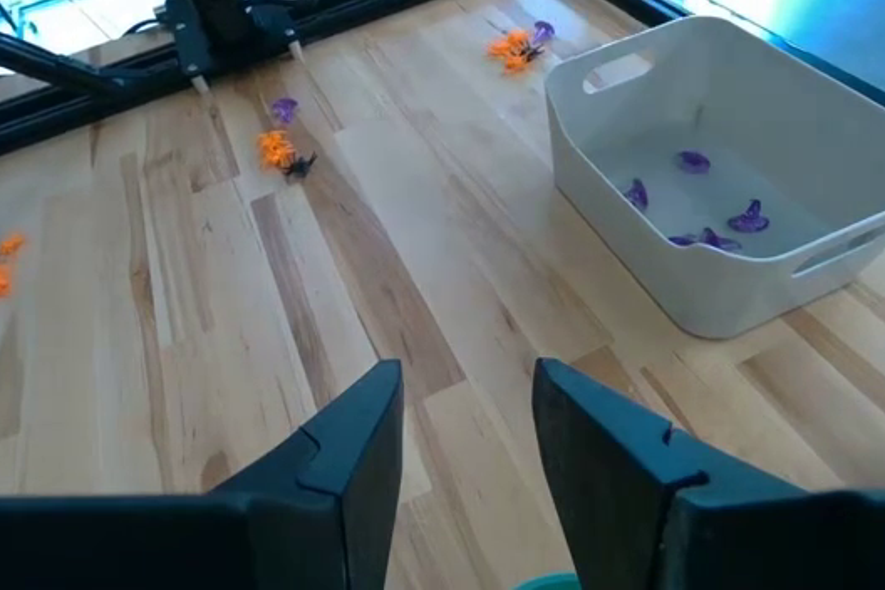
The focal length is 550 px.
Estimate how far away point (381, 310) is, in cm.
36.0
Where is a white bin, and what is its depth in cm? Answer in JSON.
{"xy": [810, 151], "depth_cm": 33.5}
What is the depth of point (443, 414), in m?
0.31
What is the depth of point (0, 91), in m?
0.63
